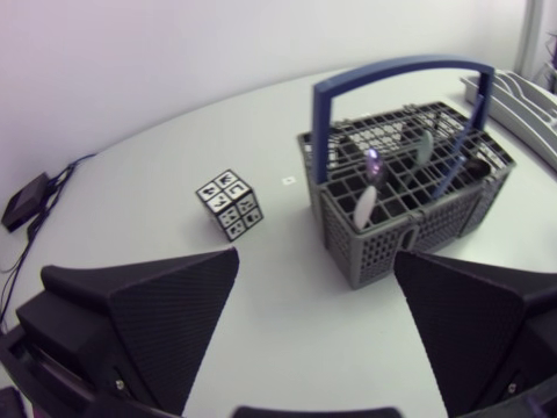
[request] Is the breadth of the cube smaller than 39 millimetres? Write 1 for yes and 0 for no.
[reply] 0
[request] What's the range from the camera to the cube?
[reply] Approximately 308 millimetres.
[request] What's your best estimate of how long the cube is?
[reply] Approximately 81 millimetres.
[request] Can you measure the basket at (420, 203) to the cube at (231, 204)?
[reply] Approximately 214 millimetres.
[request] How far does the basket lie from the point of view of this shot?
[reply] Approximately 222 millimetres.
